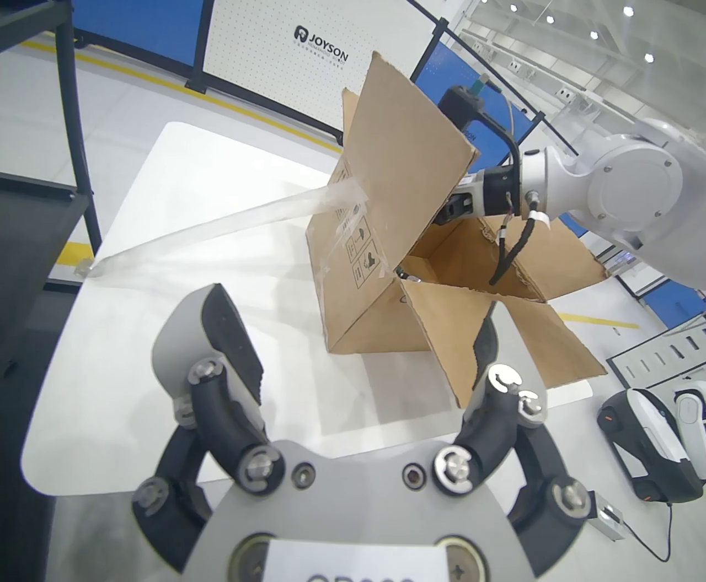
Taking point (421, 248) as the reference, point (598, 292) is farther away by 334.6 cm.
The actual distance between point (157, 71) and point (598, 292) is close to 579.5 cm.
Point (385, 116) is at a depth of 25.9 cm.
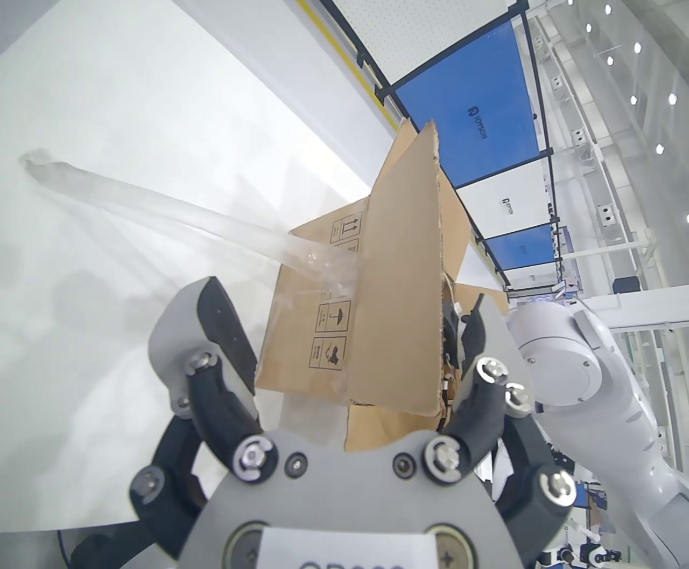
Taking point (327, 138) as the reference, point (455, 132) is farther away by 80.6 cm.
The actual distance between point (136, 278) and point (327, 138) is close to 164.1 cm.
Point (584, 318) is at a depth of 24.5 cm.
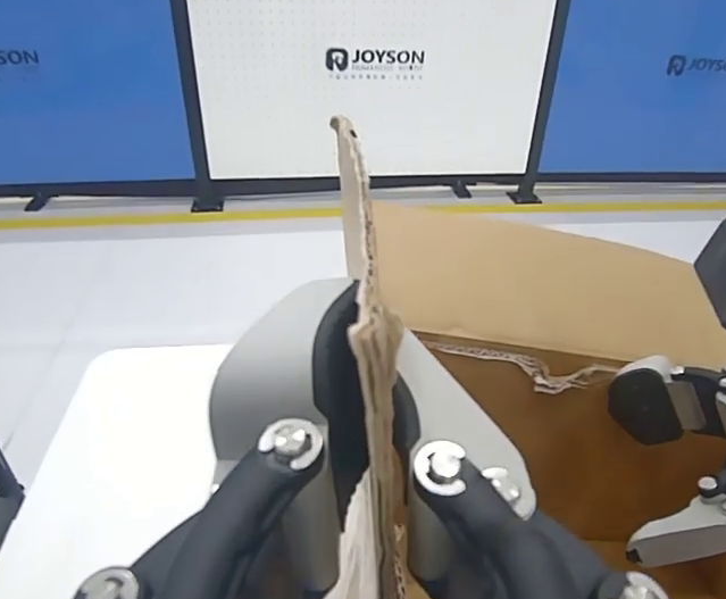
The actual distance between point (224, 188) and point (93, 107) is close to 60.6 cm.
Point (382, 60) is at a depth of 223.4 cm.
